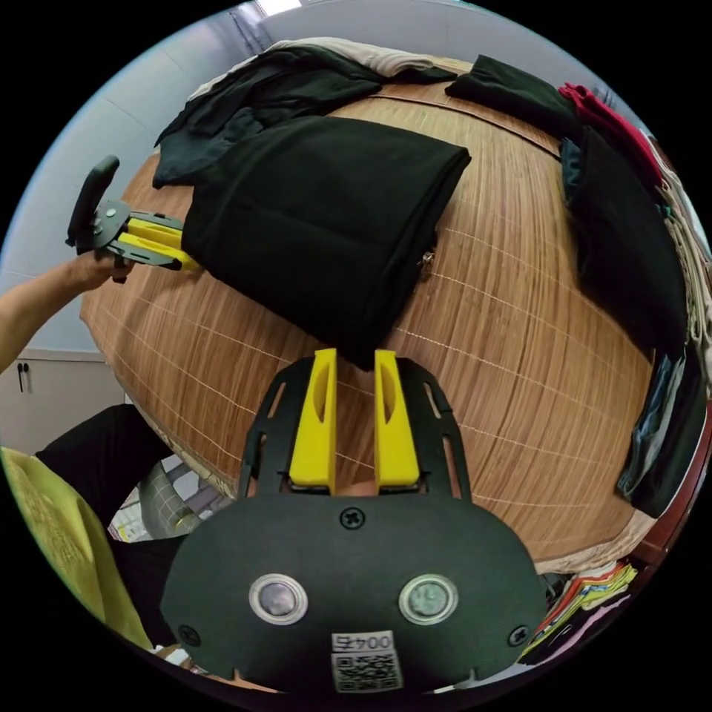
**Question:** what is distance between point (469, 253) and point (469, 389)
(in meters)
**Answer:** approx 0.143 meters

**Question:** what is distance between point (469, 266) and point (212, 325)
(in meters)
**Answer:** approx 0.311 meters

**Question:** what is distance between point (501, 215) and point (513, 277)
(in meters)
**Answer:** approx 0.088 meters

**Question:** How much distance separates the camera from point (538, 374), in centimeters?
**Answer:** I'd estimate 17.1 centimeters.

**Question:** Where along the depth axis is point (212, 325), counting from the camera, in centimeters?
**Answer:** 22.7 centimeters from the camera.

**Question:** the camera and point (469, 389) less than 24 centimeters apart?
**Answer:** Yes

